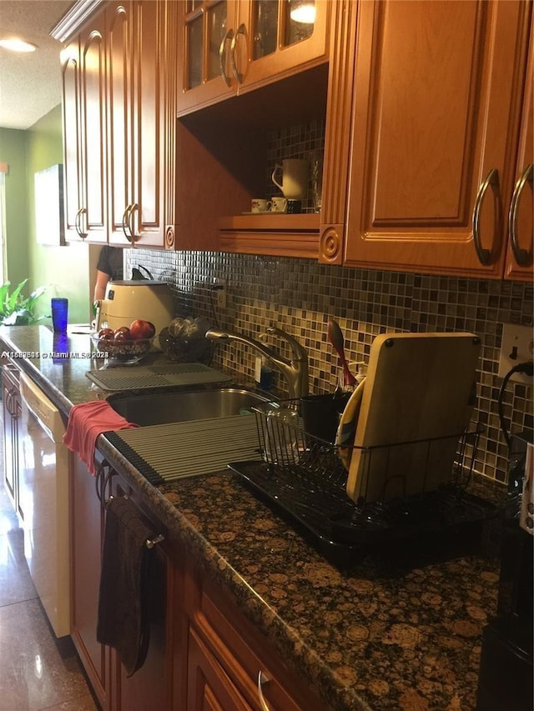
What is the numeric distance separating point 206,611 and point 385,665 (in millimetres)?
405

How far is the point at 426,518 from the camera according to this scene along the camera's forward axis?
944 mm

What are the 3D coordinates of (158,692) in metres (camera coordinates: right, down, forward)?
(-0.23, 0.72, 1.23)

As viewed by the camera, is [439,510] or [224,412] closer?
[439,510]

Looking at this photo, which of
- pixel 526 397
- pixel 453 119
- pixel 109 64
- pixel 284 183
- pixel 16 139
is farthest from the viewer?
pixel 16 139

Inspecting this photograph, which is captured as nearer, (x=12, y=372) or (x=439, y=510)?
(x=439, y=510)

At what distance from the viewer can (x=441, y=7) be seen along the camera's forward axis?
889 mm

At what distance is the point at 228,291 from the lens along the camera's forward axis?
2.18 meters

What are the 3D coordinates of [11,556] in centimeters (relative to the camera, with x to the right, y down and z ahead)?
(-119, 93, 269)

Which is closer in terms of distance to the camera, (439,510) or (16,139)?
(439,510)

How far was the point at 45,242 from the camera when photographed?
4754 mm

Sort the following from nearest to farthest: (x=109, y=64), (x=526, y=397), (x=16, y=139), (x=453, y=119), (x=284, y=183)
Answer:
(x=453, y=119), (x=526, y=397), (x=284, y=183), (x=109, y=64), (x=16, y=139)

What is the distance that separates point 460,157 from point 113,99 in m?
1.74

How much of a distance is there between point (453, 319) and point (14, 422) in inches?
78.8

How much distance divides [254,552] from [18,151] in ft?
18.6

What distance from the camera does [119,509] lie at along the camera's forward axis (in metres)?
1.28

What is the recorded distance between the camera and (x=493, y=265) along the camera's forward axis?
835 mm

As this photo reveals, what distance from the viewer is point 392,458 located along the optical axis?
3.14ft

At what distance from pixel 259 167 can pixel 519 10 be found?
1213 mm

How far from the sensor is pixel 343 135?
3.64 ft

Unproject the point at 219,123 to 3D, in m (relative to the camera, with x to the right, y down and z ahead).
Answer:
(-0.15, -0.72, 1.79)

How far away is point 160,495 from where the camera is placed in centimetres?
112

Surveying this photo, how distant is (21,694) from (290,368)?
54.7 inches
